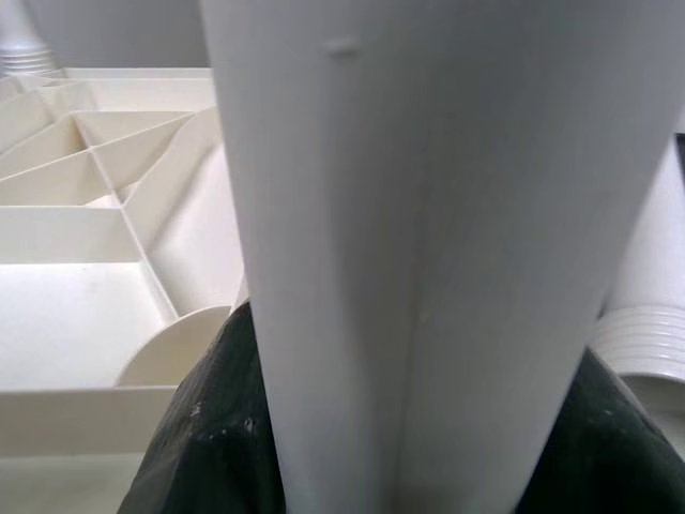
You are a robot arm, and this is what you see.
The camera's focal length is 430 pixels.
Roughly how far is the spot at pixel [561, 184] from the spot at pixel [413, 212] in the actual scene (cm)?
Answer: About 1.6 centimeters, straight-line.
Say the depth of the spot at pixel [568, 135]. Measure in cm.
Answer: Roughly 4.4 centimeters.
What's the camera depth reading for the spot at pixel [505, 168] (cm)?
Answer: About 4.5 centimeters from the camera.
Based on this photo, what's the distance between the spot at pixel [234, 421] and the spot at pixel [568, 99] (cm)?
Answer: Somewhere around 5.3 centimeters.
